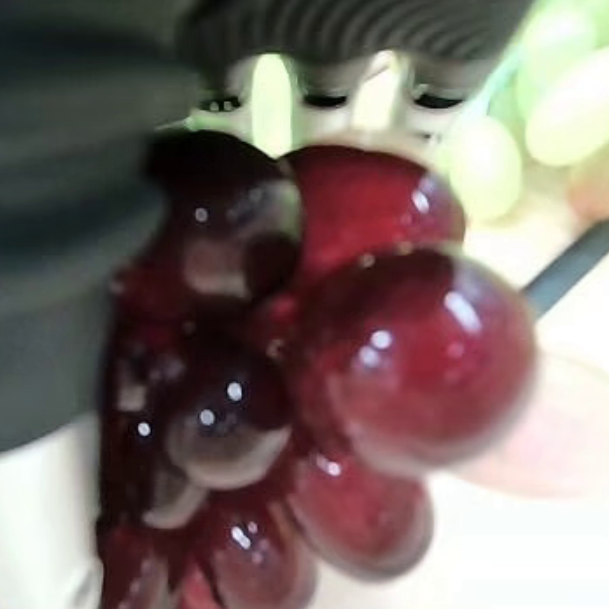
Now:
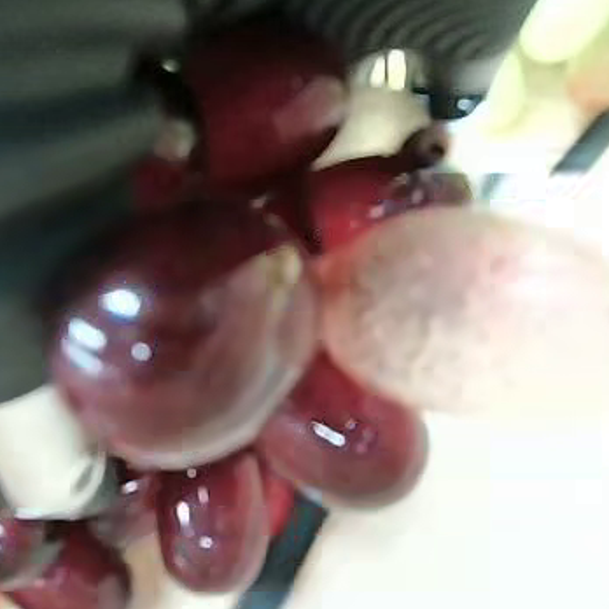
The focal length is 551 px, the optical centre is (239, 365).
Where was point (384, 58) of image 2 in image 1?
[371, 70]
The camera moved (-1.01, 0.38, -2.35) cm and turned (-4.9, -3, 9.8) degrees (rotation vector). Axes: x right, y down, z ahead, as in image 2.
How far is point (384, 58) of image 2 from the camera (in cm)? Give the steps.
Same point in image 1: (371, 70)
Lens distortion: small
With the camera's turn undone = (371, 70) rotated by (4.9, 3, -9.8) degrees = (350, -20)
Disparity in y = -20 - 58 = -78 px
Pixels from centre = -20 - 365 = -385 px
Depth = (focal length * move down - pixels from centre * move ahead) / disparity = (551 * 0.38 - (-385) * (-2.35)) / (-78) = (209.38 - 904.75) / (-78) = -695.37 / (-78) = 8.9 cm
